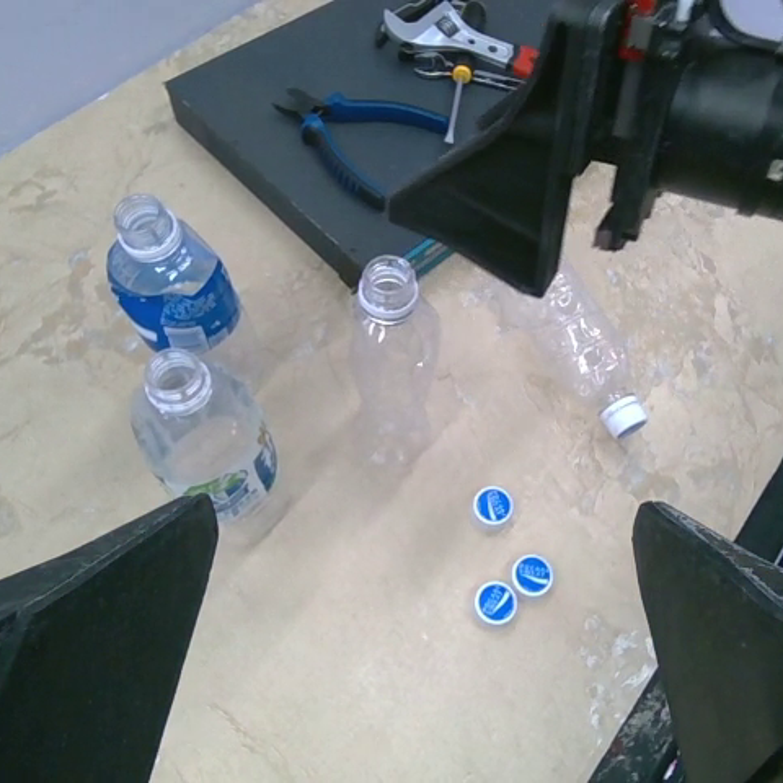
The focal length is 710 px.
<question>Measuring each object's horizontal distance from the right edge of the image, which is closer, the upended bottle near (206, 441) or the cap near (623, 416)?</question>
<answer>the cap</answer>
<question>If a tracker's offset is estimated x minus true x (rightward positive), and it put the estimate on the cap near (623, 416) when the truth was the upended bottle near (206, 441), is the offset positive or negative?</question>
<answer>positive</answer>
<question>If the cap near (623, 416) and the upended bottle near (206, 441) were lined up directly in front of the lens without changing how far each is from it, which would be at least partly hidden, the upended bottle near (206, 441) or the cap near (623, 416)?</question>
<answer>the cap</answer>
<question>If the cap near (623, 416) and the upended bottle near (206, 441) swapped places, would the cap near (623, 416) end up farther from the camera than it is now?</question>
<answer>no</answer>
